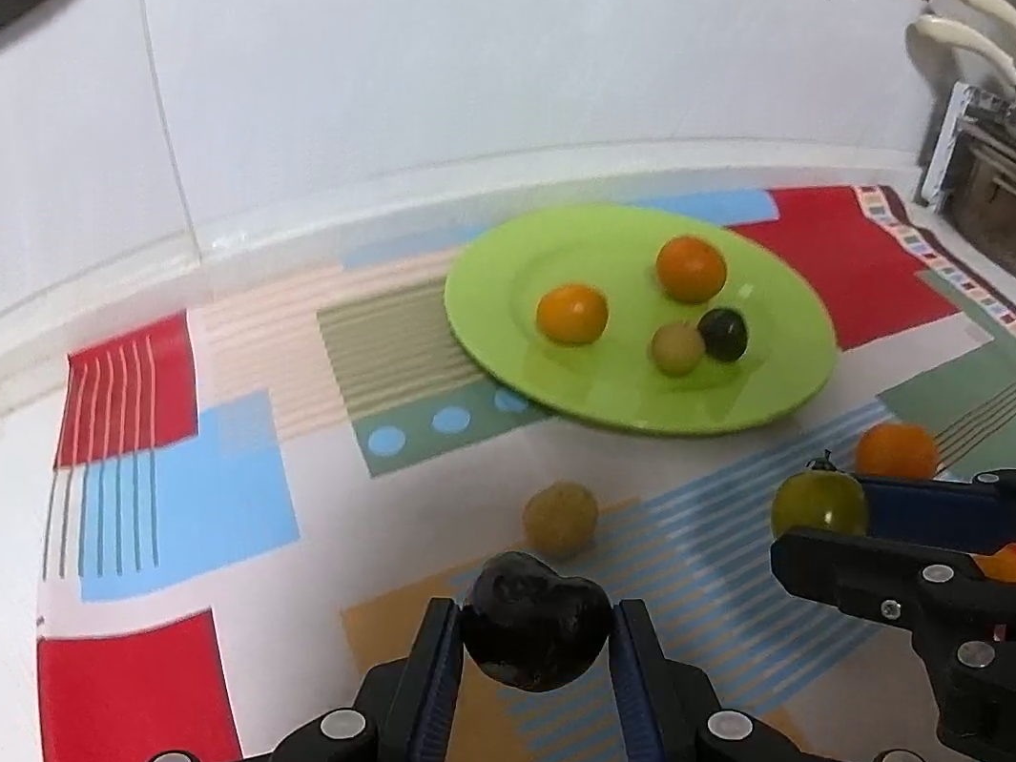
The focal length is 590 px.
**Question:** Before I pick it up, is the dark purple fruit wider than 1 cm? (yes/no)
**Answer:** Yes.

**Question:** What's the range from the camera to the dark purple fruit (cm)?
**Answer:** 10.9

